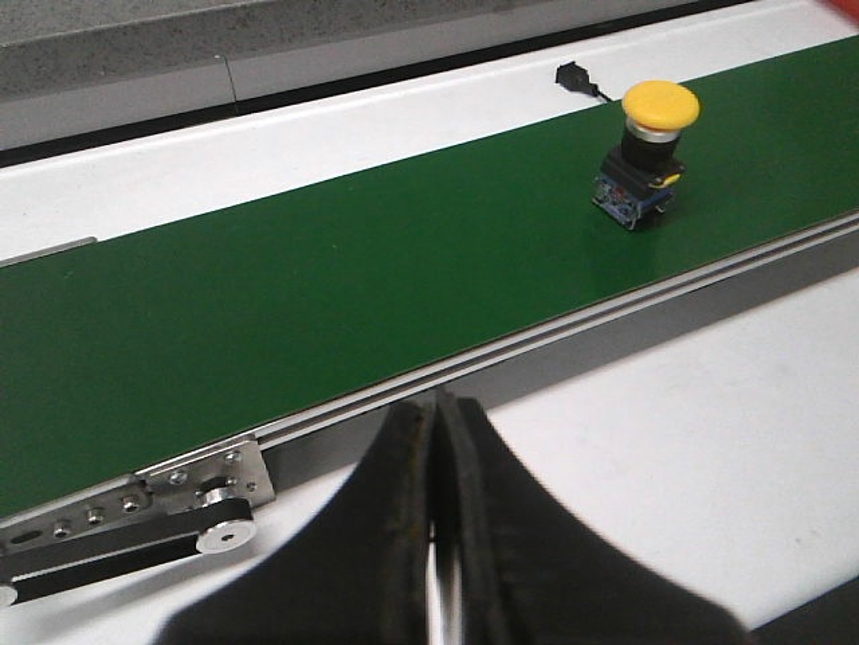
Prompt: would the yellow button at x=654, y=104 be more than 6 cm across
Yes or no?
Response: no

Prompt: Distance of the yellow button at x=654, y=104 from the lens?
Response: approximately 0.322 m

